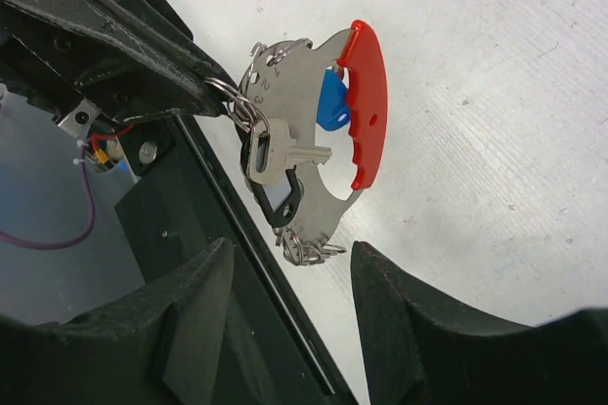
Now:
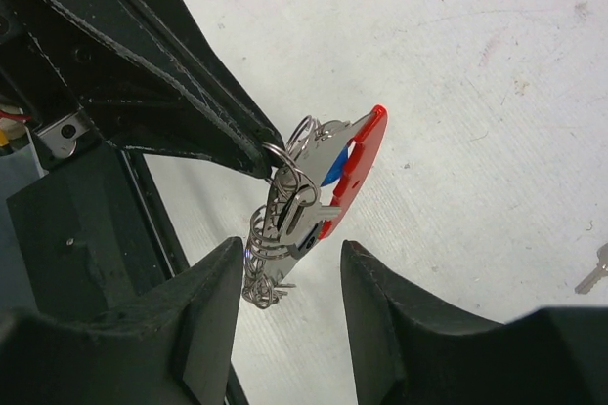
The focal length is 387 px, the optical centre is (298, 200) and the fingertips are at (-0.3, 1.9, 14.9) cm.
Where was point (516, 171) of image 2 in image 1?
[602, 78]
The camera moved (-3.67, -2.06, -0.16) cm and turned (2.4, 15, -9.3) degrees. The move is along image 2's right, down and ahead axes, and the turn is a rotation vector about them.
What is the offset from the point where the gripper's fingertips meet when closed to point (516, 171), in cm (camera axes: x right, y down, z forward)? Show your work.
Same point in image 1: (602, 78)
Lens distortion: small
Without the rotation = (602, 78) rotated by (-2.4, -15, 9.3) degrees = (473, 147)
Shift in x = 473 - 516 = -43 px
Pixels from centre = 473 - 298 = 175 px
Depth = (focal length * move right - pixels from centre * move ahead) / shift = (387 * (-3.67) - 175 * (-0.16)) / (-43) = (-1420.29 - (-28)) / (-43) = -1392.29 / (-43) = 32.4 cm
Right of the camera ≈ 18.5 cm
Down from the camera ≈ -2.5 cm
From the fingertips = (right, down, depth) - fingertips = (18.5, -2.5, 32.4) - (-0.3, 1.9, 14.9) = (18.8, -4.4, 17.5) cm
Between the fingers? no
